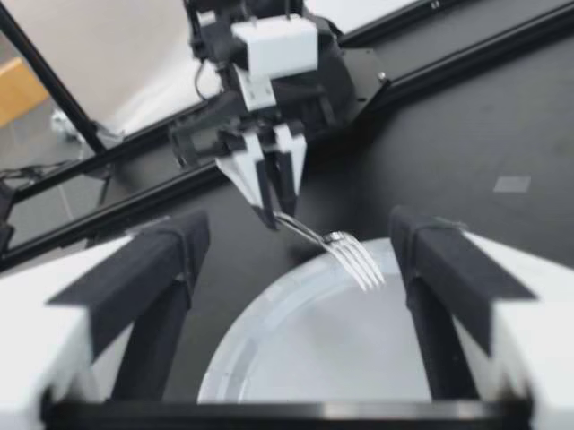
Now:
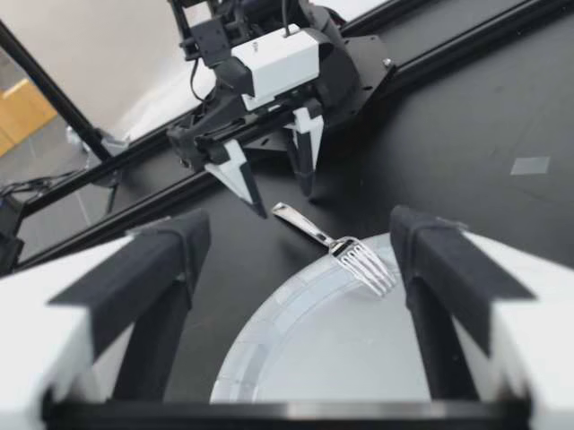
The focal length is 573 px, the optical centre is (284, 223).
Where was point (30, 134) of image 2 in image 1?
[12, 119]
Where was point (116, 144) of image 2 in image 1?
[110, 137]
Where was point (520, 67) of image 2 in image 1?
[507, 90]
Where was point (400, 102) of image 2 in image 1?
[392, 115]
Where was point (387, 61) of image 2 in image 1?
[382, 75]
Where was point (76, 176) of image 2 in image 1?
[69, 166]
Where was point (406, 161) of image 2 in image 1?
[396, 172]
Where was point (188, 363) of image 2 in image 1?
[179, 353]
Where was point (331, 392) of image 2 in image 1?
[317, 386]
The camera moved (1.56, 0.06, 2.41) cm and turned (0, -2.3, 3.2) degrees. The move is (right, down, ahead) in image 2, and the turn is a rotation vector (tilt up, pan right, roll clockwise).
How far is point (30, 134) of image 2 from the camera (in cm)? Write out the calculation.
Match in image 1: (12, 119)
Lens distortion: small
Without the rotation = (12, 119) rotated by (0, 2.3, -3.2) degrees = (34, 135)
Parallax in x = 34 - 30 = 4 px, too small to triangulate
Depth: about 368.9 cm
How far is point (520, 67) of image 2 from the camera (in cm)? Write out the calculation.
Match in image 1: (507, 90)
Lens distortion: small
Without the rotation = (507, 90) rotated by (0, 2.3, -3.2) degrees = (526, 75)
Parallax in y = 75 - 67 = 8 px, too small to triangulate
Depth: about 55.5 cm
